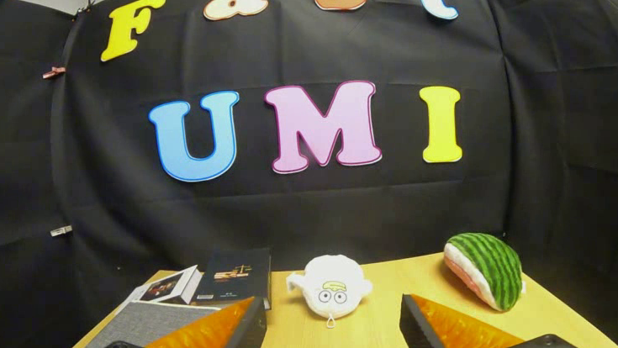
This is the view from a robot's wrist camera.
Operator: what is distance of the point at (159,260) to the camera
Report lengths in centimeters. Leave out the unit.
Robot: 94.9
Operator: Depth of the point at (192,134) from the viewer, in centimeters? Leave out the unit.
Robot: 89.2
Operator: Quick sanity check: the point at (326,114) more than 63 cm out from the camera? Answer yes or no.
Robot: Yes.
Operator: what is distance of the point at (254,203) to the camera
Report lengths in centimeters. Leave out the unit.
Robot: 92.9
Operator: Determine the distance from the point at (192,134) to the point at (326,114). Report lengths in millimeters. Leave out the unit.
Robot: 468
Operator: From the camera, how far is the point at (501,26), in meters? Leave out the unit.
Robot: 0.852
